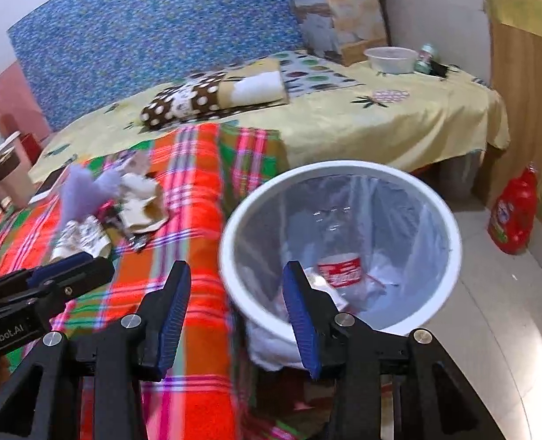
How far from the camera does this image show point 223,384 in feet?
0.56

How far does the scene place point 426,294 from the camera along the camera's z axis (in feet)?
0.74

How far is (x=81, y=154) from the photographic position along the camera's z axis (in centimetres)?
80.7

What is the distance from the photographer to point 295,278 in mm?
107

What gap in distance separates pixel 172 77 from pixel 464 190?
150.8 cm

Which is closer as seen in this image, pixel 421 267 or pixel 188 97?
pixel 421 267

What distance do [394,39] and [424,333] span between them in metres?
1.41

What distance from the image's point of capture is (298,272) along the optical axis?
11.2 centimetres

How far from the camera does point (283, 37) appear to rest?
125.6cm

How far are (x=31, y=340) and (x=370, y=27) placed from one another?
1404mm

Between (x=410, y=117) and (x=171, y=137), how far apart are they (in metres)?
0.59

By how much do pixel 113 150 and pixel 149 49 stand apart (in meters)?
0.79

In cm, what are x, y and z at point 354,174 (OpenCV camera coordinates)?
(10.8, -5.6, 33.4)

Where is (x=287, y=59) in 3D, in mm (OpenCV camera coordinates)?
(107, -801, 1193)

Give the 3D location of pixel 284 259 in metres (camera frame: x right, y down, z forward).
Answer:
(0.019, 0.055, 0.378)

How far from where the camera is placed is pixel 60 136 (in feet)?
3.56

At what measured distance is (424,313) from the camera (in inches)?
6.76

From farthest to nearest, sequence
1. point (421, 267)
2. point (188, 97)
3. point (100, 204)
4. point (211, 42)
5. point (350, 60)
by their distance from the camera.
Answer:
point (211, 42) > point (350, 60) > point (188, 97) > point (100, 204) > point (421, 267)

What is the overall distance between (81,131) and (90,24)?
628 mm

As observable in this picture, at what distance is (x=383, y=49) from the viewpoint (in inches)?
36.99

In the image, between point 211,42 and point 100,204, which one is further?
point 211,42

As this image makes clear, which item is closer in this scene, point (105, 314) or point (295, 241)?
point (105, 314)

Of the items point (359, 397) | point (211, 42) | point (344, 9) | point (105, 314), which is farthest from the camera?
point (211, 42)
